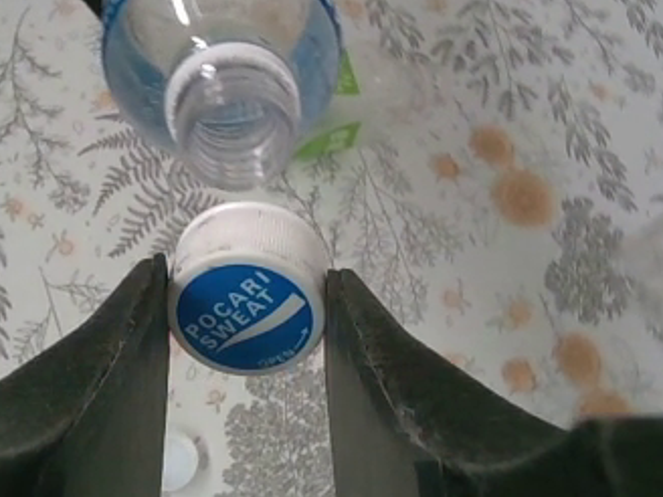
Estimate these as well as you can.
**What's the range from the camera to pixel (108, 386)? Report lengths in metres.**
0.084 m.

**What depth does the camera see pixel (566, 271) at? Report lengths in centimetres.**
51.4 cm.

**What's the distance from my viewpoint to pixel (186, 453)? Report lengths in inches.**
1.7 in.

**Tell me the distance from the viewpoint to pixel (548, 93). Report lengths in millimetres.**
565 mm.

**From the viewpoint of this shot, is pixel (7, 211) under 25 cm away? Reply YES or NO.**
NO.

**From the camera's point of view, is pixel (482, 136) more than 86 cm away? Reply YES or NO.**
NO.

